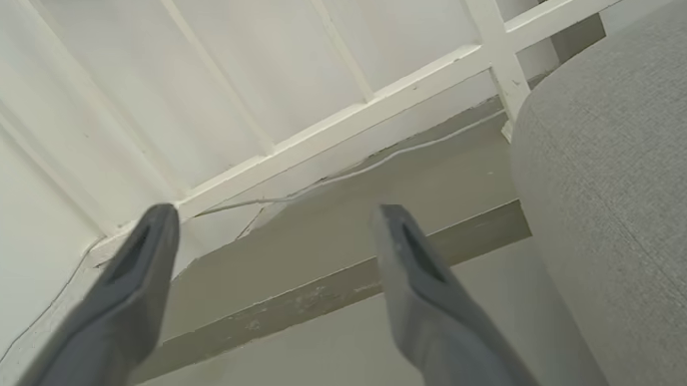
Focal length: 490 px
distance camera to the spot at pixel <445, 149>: 95.3cm
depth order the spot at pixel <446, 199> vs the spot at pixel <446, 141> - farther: The spot at pixel <446, 141>
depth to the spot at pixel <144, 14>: 94.2cm
